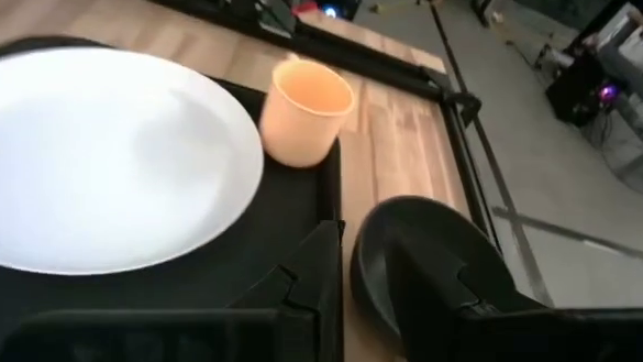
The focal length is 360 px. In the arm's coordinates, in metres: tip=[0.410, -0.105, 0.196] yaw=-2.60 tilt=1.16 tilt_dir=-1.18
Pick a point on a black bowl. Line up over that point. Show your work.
Black bowl: at (425, 221)
Spot straight below the gripper: below the image
Gap right in the image ~ 0.137 m
Gap up in the image ~ 0.154 m
Image right, in the arm's axes = (cos(yaw), sin(yaw)) = (cos(-2.60), sin(-2.60)) = (-0.857, -0.516)
Image up, in the arm's axes = (-sin(yaw), cos(yaw)) = (0.516, -0.857)
Move = gap right * image right + gap up * image up = 0.137 * (-0.857, -0.516) + 0.154 * (0.516, -0.857) = (-0.038, -0.203) m
Target = tip + move = (0.410, -0.105) + (-0.038, -0.203) = (0.372, -0.308) m
Distance to move = sqrt((-0.038)**2 + (-0.203)**2) = 0.207 m
Already lined up (within 0.02 m)? 0.207 >= 0.02, so no
